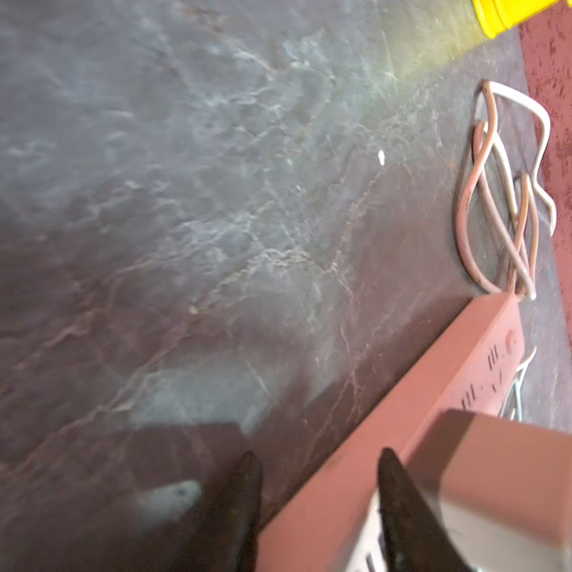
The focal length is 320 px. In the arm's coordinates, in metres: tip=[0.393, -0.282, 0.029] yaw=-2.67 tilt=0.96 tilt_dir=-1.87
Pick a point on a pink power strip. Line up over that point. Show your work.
Pink power strip: at (320, 533)
Going straight down, the gripper lands at: (283, 451)
Offset right in the image ≈ -0.001 m
Offset up in the image ≈ -0.016 m
Image right, in the arm's axes = (cos(yaw), sin(yaw)) = (cos(-2.67), sin(-2.67)) = (-0.891, -0.454)
Image up, in the arm's axes = (-sin(yaw), cos(yaw)) = (0.454, -0.891)
Move = offset right * image right + offset up * image up = -0.001 * (-0.891, -0.454) + (-0.016) * (0.454, -0.891) = (-0.006, 0.015) m
Target = tip + move = (0.393, -0.282) + (-0.006, 0.015) = (0.387, -0.267) m
Length of the move = sqrt((-0.006)^2 + 0.015^2) = 0.016 m
Lined up to begin with (within 0.02 m)? 0.016 < 0.02, so yes
